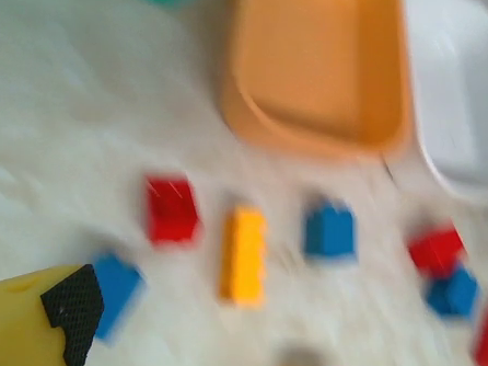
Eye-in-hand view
Operator: If the image is read out row by row starting from the top, is the yellow lego at 242,276 reached after the red lego at 174,218?
Robot: Yes.
Operator: Scanning this photo from bottom to top, which of the red lego at 174,218 or the yellow lego at 242,276 do you reach last?
Robot: The red lego.
